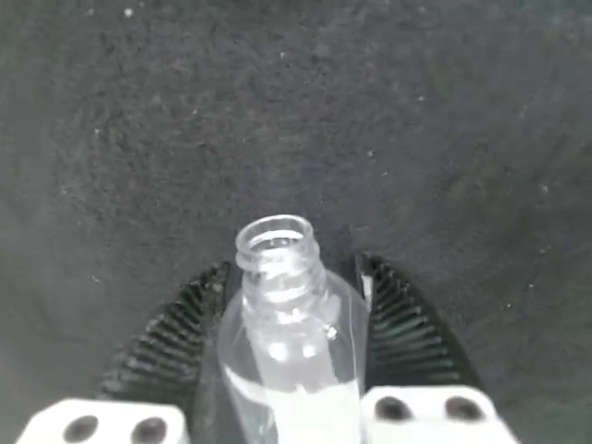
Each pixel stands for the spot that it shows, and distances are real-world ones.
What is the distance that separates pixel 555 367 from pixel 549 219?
0.056 metres

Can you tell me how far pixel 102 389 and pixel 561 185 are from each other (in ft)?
0.384

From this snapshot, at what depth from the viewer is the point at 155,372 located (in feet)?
0.291

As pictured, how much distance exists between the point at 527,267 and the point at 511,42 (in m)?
0.062

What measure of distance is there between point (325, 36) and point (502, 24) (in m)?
0.039

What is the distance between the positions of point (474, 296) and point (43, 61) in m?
0.135

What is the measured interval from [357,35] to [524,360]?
113 millimetres

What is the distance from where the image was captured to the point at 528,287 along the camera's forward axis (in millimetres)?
123

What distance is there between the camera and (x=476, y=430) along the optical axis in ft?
0.234

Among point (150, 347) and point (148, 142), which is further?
point (148, 142)

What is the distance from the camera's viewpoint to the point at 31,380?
0.544ft

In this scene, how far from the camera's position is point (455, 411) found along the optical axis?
0.250 feet

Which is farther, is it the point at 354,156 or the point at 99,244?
the point at 99,244

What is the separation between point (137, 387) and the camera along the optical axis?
3.31 inches

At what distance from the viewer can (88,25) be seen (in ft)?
0.332

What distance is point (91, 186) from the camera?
0.400 feet

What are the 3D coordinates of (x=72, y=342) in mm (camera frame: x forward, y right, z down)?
(153, -79, 45)

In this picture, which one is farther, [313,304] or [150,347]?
[313,304]

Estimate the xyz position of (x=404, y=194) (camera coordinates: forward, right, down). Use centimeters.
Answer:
(11.4, 3.1, -0.6)

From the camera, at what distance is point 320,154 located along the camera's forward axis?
0.110 meters

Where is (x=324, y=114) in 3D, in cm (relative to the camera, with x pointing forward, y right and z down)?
(10.5, 0.8, -2.6)
